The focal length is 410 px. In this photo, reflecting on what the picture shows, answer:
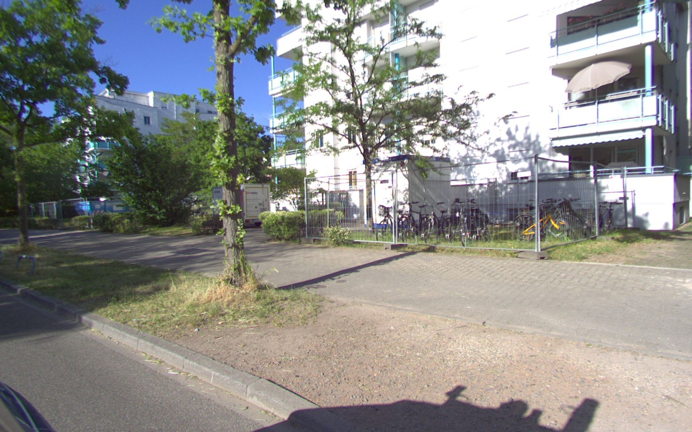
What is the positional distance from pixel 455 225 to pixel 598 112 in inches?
354

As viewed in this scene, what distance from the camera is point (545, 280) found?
618 cm

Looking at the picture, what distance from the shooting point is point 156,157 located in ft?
69.8

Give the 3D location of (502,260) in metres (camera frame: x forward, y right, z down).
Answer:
(7.83, 3.02, 0.82)

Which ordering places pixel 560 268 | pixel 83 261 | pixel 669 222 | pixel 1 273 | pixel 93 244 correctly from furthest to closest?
1. pixel 93 244
2. pixel 669 222
3. pixel 83 261
4. pixel 1 273
5. pixel 560 268

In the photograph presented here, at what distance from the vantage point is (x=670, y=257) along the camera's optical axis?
731 centimetres

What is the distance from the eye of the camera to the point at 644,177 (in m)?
13.5

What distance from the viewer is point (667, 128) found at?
49.4 ft

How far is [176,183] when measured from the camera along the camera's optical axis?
854 inches

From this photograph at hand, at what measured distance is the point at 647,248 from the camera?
880cm

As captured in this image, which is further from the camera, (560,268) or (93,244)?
(93,244)

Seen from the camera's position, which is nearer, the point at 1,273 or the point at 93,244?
the point at 1,273

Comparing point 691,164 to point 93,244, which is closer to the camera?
point 93,244

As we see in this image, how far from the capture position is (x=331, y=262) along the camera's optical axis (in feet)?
29.0

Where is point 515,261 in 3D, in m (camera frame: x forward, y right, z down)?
(7.64, 3.19, 0.84)

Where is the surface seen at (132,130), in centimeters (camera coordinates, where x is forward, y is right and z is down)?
(1770, -929, -362)

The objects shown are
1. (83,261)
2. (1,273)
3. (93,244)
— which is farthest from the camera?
(93,244)

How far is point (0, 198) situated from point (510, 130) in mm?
46739

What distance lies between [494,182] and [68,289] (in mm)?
16046

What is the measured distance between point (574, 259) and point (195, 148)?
140 feet

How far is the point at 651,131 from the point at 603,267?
1016 cm

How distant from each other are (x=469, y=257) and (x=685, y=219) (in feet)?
39.2

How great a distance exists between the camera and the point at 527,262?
752 centimetres
